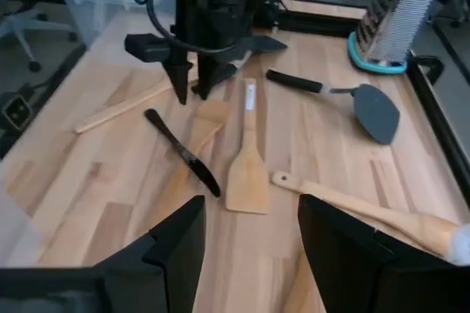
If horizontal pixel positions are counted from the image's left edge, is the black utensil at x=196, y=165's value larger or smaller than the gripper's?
Smaller
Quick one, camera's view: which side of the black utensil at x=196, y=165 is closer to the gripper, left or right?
Right
